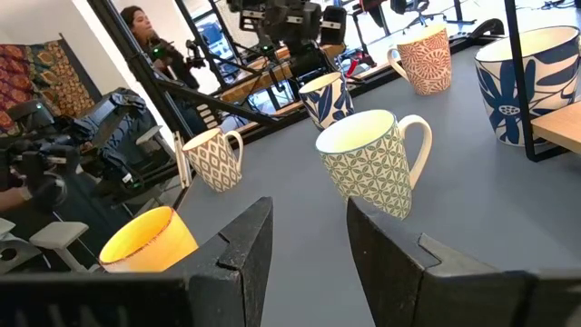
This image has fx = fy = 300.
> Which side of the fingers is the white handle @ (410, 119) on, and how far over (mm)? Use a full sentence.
In the left-right direction, the white handle @ (410, 119) is displaced from the claw by 111 mm right.
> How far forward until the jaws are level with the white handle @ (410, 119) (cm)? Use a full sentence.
The axial distance from the jaws to the white handle @ (410, 119) is 19.5 cm.
